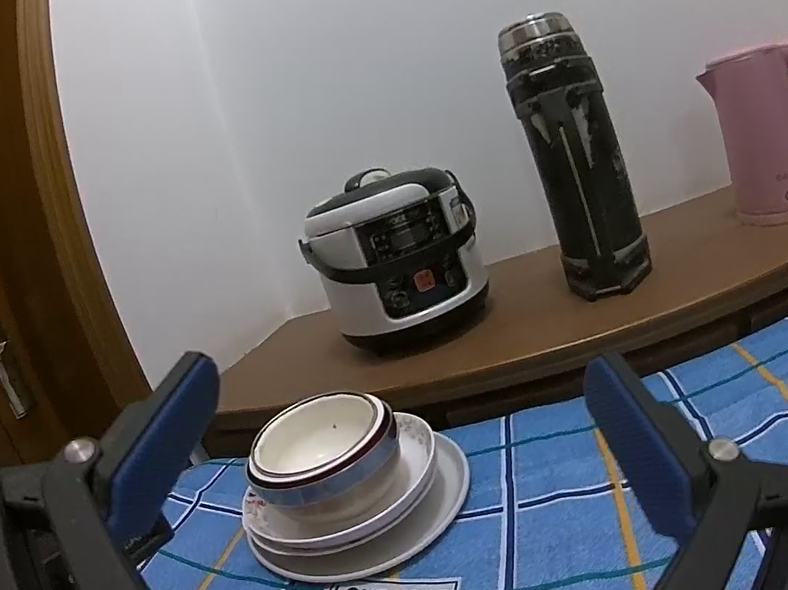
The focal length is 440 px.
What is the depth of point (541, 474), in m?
0.291
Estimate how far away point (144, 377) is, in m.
0.498
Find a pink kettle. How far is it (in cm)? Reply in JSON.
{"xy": [771, 157], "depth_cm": 41.3}
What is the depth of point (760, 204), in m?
0.439
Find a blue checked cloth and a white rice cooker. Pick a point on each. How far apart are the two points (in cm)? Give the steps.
Blue checked cloth: at (554, 556), depth ~ 20.8 cm
White rice cooker: at (394, 252), depth ~ 49.8 cm
Offset in the image plane ~ 20.5 cm
Depth offset = 49.8 - 20.8 = 29.0 cm
Distance = sqrt(offset in the image plane**2 + depth offset**2) = sqrt(20.5**2 + 29.0**2) = 35.5 cm
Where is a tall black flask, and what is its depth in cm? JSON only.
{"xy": [554, 82], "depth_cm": 43.7}
